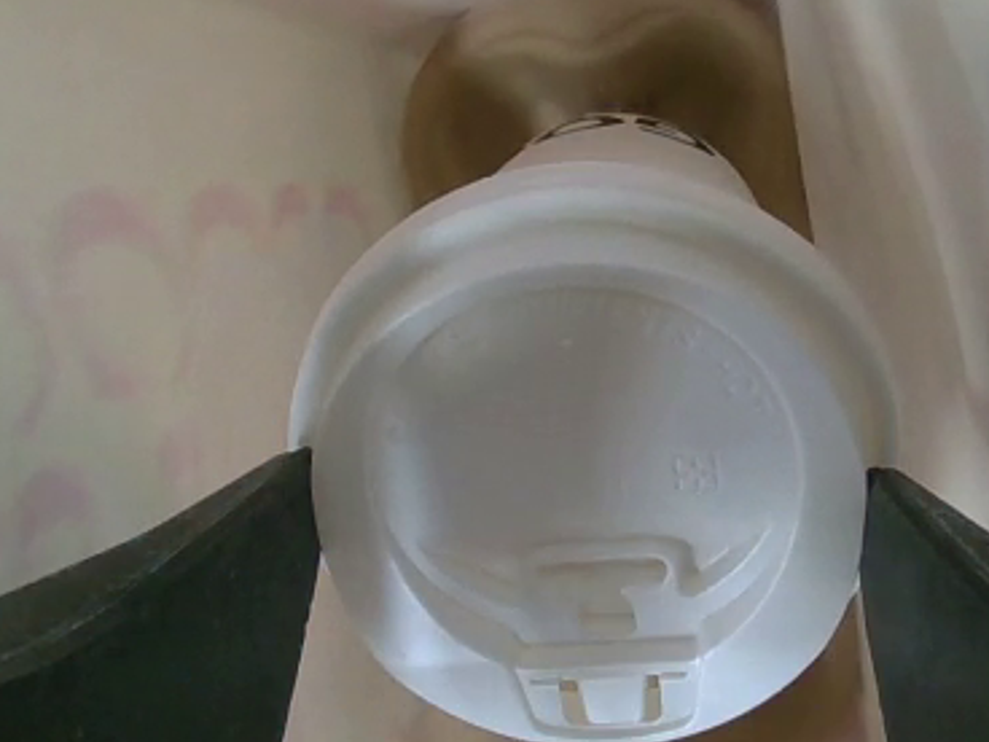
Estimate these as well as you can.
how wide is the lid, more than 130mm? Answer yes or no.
No.
